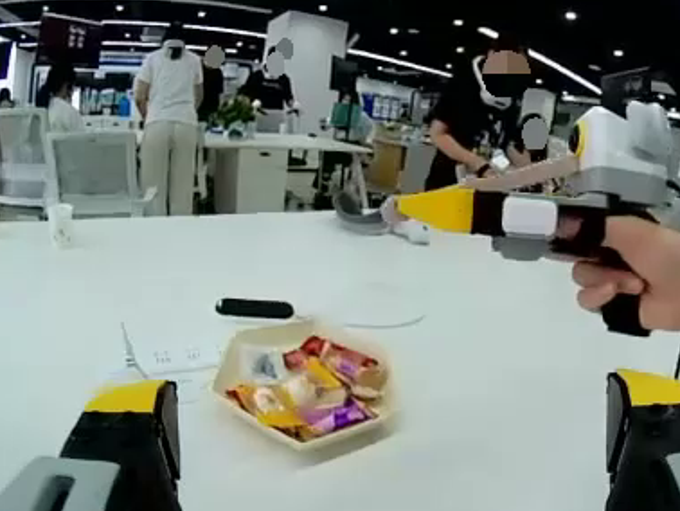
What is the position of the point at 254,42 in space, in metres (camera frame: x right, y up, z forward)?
(-1.570, 3.575, 5.686)

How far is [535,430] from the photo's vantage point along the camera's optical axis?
363 millimetres

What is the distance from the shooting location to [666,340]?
51.2cm

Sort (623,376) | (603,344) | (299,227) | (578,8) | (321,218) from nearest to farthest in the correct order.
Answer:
(623,376)
(603,344)
(299,227)
(321,218)
(578,8)

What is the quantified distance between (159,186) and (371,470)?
2.26m

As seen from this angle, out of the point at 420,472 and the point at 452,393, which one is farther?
the point at 452,393

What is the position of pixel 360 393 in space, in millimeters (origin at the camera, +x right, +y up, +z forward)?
(20, -152, 399)

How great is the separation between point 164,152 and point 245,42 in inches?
183.75

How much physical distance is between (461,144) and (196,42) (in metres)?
5.72

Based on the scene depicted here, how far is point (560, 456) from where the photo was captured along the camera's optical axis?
0.32 m

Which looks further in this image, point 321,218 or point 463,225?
point 321,218

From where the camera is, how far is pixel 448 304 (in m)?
0.66

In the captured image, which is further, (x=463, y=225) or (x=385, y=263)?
(x=385, y=263)

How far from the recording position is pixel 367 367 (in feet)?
1.49

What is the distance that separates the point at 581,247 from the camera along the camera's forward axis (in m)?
0.20

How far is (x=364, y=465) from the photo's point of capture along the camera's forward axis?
1.079 feet

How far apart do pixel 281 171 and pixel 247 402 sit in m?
2.65

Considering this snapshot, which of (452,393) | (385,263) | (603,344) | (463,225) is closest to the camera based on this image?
(463,225)

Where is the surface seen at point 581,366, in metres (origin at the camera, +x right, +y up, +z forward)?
(0.354, -0.180, 0.473)

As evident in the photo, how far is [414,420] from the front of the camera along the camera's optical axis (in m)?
0.39

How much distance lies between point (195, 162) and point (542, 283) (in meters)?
2.18

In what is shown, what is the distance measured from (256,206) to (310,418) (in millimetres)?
2653

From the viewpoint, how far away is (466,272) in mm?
802
